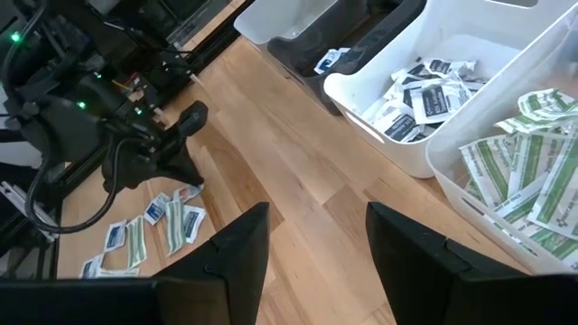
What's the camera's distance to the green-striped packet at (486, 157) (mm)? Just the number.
237

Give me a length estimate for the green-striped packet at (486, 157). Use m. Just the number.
0.052

